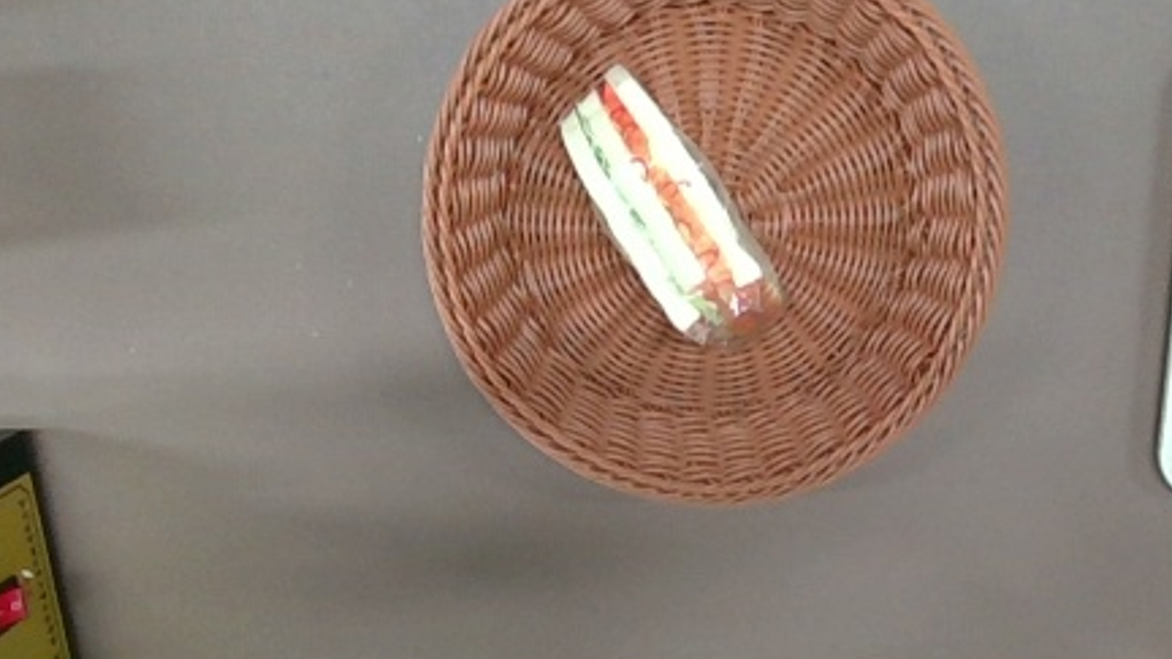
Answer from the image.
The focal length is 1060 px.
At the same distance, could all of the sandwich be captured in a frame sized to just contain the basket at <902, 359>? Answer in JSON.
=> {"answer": "yes"}
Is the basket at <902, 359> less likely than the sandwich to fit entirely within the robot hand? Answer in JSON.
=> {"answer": "yes"}
